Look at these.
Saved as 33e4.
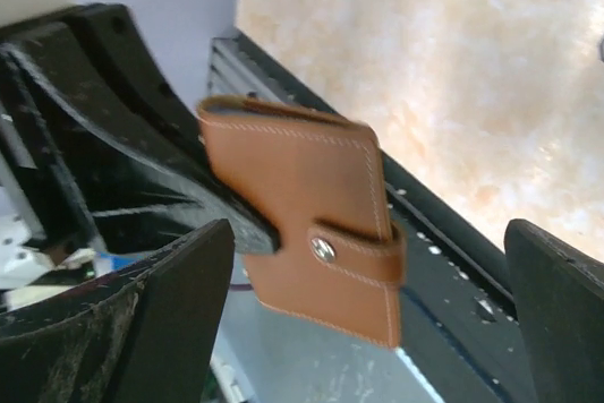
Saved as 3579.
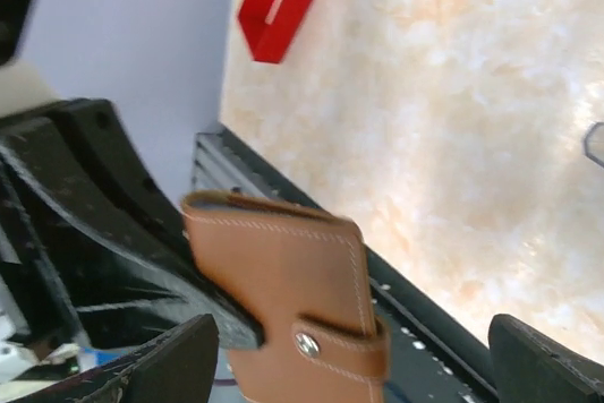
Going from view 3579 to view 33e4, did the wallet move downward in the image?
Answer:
No
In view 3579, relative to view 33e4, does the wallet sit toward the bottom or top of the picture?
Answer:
Bottom
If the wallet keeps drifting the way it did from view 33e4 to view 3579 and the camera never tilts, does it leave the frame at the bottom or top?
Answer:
Bottom
